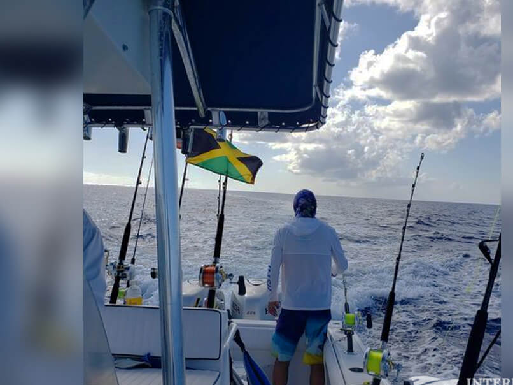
**How far from the camera would you say the man standing on boat is?**
Its depth is about 437 centimeters.

**Could you tell me how far apart the boat cushion at (x=149, y=333) and the man standing on boat at (x=303, y=292) really are?**
130 centimeters or so.

**Depth estimate for the boat cushion at (x=149, y=333), please.**
Looks like 356 centimeters.

